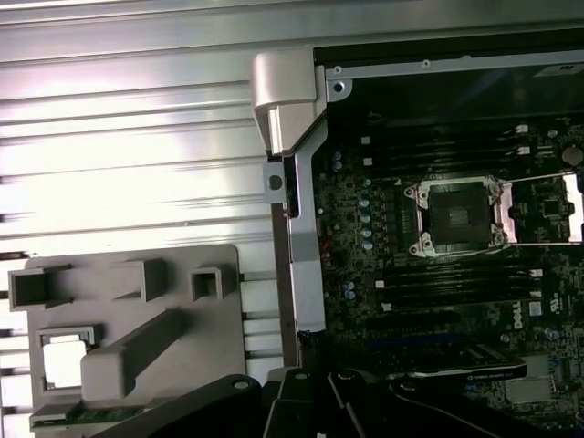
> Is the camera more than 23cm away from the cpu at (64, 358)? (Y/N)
Y
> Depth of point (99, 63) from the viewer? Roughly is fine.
The range from the camera to point (99, 63) is 37cm.
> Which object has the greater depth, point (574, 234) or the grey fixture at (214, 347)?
In terms of distance to the camera, between point (574, 234) and the grey fixture at (214, 347) the larger belongs to the grey fixture at (214, 347).
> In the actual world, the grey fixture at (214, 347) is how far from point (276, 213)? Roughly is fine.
Taking depth into account, the grey fixture at (214, 347) and point (276, 213) are 15cm apart.
